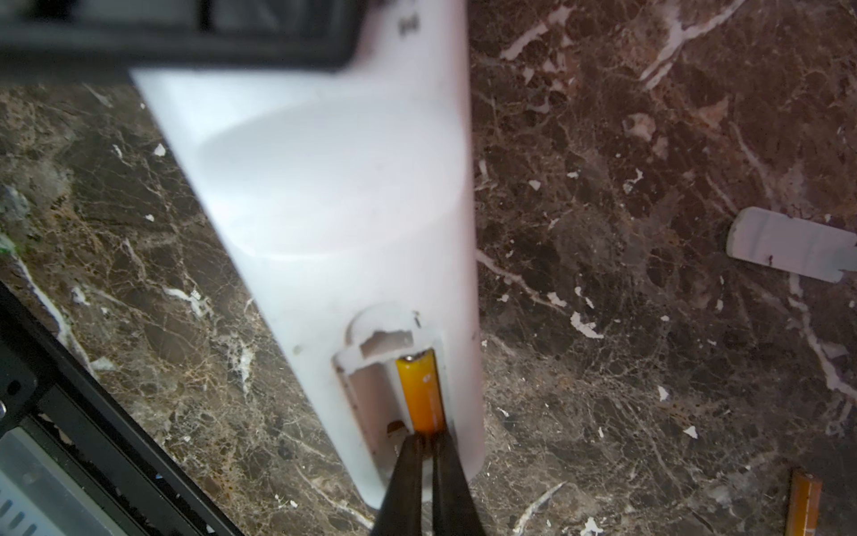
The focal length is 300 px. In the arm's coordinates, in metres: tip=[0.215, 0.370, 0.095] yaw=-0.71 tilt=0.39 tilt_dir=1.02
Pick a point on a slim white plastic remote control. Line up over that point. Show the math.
Slim white plastic remote control: pixel (334, 186)
Going straight down, the gripper lands at: (431, 357)
Gap right in the picture ≈ -0.011 m
Gap up in the picture ≈ 0.068 m
Picture right, in the arm's axes = (cos(yaw), sin(yaw)) = (cos(-0.71), sin(-0.71)) = (0.758, -0.652)
Picture up, in the arm's axes = (-sin(yaw), cos(yaw)) = (0.652, 0.758)
Move = gap right × picture right + gap up × picture up = -0.011 × (0.758, -0.652) + 0.068 × (0.652, 0.758) = (0.036, 0.059) m
Target = tip + move = (0.215, 0.370) + (0.036, 0.059) = (0.251, 0.429) m
Distance to move = √(0.036² + 0.059²) = 0.069 m
Lined up already (within 0.02 m)? 0.069 ≥ 0.02, so no
